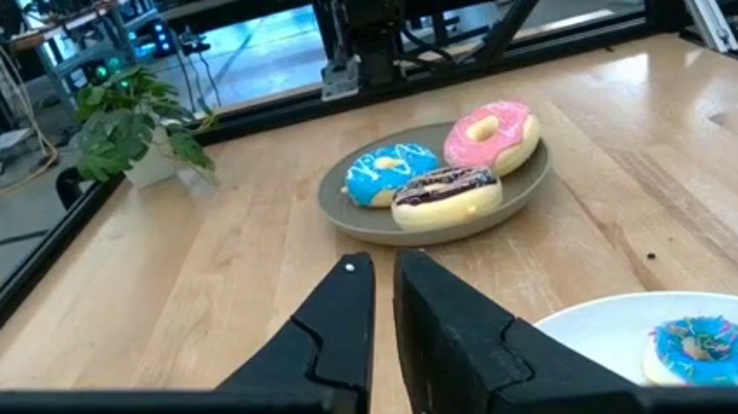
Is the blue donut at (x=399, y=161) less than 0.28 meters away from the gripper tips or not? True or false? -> False.
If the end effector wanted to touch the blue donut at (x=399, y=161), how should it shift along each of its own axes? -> Right: 0.051 meters, then down: 0.103 meters, then forward: 0.352 meters.
